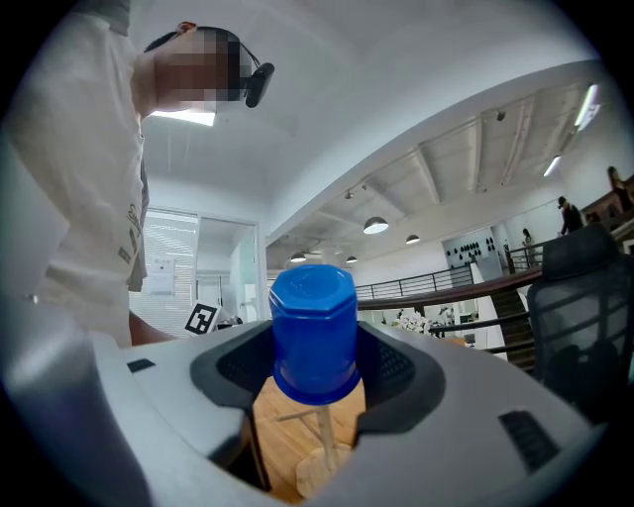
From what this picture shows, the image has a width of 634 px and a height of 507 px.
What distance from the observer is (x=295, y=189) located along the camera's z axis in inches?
78.64

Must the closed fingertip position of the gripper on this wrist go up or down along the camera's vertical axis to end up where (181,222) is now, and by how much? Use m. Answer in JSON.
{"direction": "up", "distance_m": 0.452}

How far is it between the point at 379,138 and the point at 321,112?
1311mm

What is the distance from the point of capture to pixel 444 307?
4695mm

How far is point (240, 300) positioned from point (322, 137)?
289.1 cm

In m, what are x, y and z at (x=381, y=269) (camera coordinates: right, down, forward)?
(2.862, 0.896, 6.415)

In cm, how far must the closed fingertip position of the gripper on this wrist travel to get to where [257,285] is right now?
235.1

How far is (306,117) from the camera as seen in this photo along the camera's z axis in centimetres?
186.0

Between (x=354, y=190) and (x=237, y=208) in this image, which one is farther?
(x=354, y=190)

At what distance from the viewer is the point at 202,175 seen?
2.025 metres

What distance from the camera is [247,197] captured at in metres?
2.492

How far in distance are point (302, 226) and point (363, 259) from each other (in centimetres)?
341.4

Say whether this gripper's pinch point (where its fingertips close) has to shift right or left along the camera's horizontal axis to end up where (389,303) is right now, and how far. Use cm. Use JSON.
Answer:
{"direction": "right", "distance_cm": 52.4}

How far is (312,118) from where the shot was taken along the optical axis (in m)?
1.853

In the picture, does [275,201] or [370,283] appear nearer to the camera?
[275,201]

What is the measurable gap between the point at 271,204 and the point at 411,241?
460.4 centimetres

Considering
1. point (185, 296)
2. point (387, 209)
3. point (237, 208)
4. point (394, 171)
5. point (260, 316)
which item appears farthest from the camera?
point (387, 209)

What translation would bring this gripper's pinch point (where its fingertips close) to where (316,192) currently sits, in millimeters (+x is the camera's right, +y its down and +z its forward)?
(-17, -703, 1511)

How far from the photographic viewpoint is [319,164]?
64.67 inches

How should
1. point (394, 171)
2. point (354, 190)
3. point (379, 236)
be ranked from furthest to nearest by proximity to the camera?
point (379, 236) > point (394, 171) > point (354, 190)

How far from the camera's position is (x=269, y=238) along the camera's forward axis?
259.9 cm

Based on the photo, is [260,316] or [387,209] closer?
[260,316]

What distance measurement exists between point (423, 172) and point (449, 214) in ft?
8.997

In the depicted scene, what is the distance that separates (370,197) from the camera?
14.176 feet

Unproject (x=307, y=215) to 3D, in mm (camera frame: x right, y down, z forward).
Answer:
(-152, -479, 2015)

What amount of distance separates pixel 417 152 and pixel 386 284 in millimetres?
5210

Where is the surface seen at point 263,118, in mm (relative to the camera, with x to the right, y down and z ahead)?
(-835, -1981, 1727)
